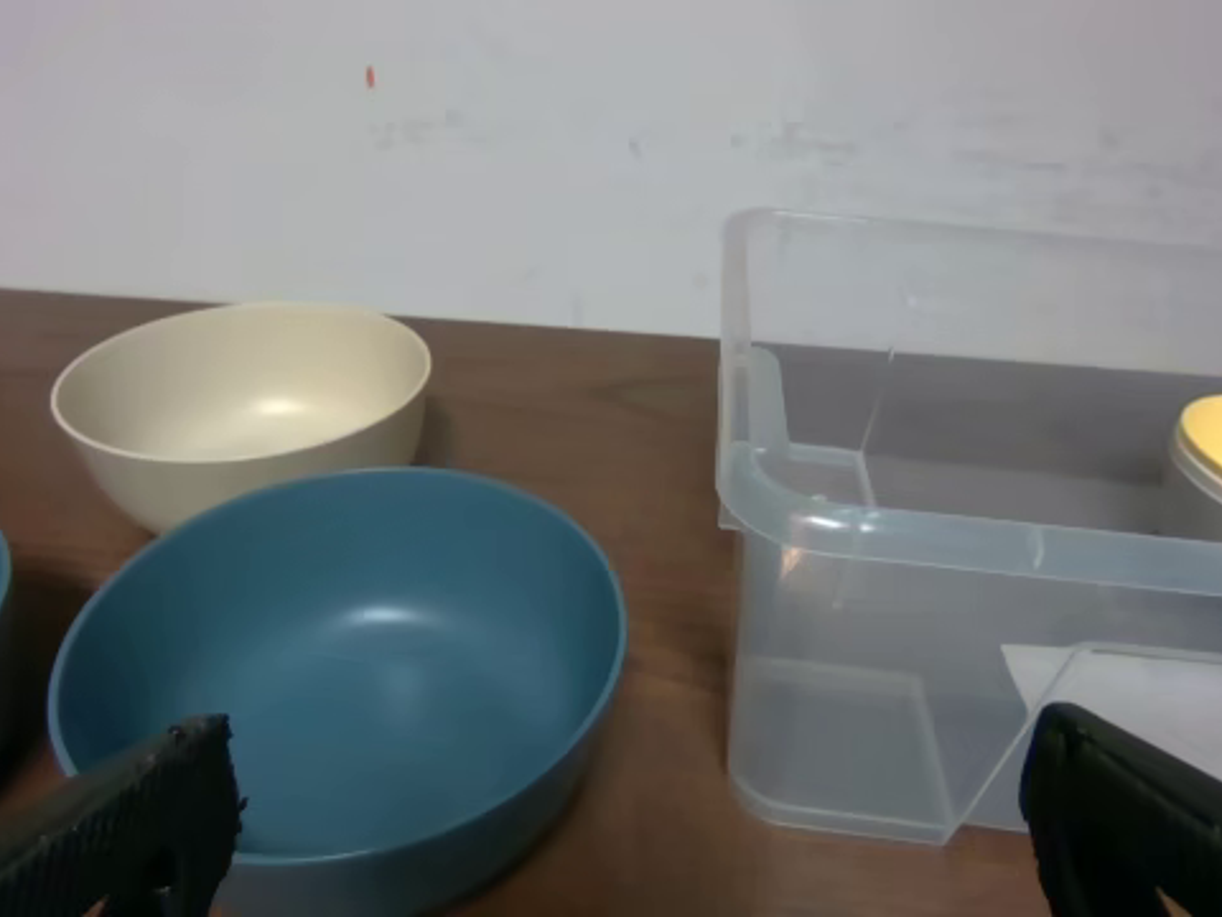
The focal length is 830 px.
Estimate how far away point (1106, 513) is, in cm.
43.0
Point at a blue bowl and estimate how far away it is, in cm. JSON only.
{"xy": [380, 610], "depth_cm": 33.7}
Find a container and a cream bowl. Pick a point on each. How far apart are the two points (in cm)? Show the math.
Container: at (968, 368), depth: about 42.9 cm
Cream bowl: at (232, 398), depth: about 46.4 cm
Difference in the image plane: about 40.0 cm
Depth difference = 46.4 - 42.9 = 3.5 cm
Distance = sqrt(difference in the image plane^2 + depth difference^2) = sqrt(40.0^2 + 3.5^2) = 40.2 cm
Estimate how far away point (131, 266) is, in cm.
62.1
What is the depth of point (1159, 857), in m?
0.067
